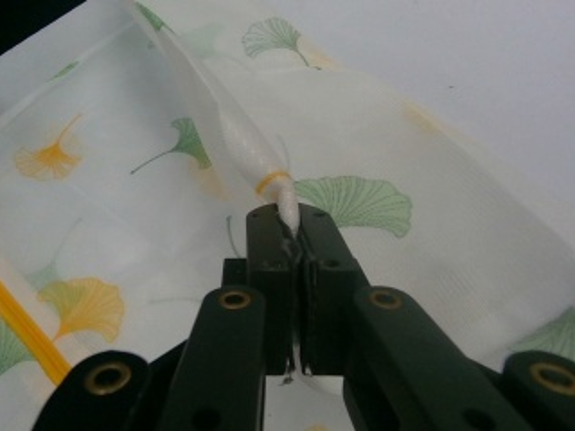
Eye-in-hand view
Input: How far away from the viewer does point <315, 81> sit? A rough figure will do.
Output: 265 millimeters
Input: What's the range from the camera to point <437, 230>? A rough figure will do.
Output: 194 millimeters
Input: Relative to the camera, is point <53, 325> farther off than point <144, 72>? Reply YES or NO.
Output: NO
